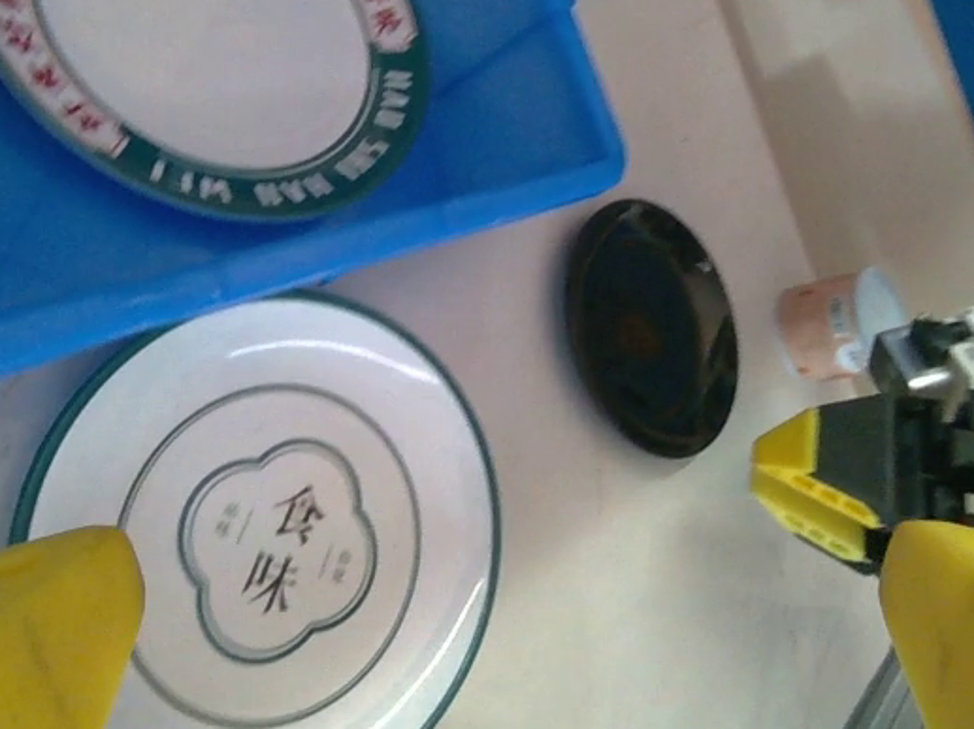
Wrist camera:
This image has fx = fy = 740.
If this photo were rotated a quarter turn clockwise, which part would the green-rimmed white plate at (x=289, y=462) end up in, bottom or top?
top
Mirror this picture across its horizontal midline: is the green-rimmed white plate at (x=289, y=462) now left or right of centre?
left
